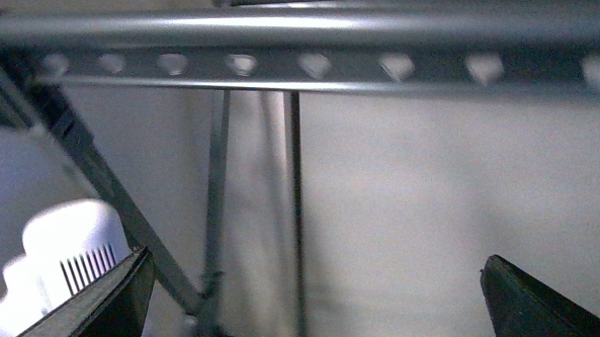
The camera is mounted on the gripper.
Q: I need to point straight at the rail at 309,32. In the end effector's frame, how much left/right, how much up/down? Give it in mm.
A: right 10 millimetres / up 25 millimetres
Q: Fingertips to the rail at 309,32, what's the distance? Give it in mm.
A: 195 millimetres
